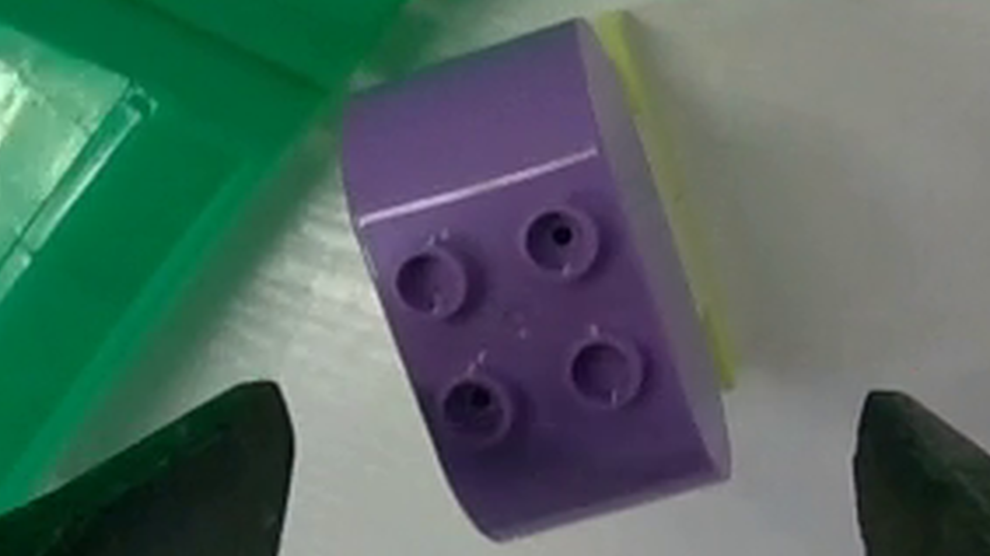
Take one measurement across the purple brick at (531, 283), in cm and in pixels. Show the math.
Actual span: about 5.9 cm
Edges: (457, 61), (608, 512)
Span in the image = sqrt((608 - 457)^2 + (512 - 61)^2) = 476 px
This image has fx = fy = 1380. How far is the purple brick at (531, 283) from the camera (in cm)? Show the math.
Depth = focal length * actual span / span in the image = 1380 * 5.9 / 476 = 17.1 cm
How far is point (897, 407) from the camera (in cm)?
13.7
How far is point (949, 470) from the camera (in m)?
0.116
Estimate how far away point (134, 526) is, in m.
0.105
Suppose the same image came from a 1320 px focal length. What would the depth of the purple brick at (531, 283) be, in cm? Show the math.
Depth = focal length * actual span / span in the image = 1320 * 5.9 / 476 = 16.4 cm
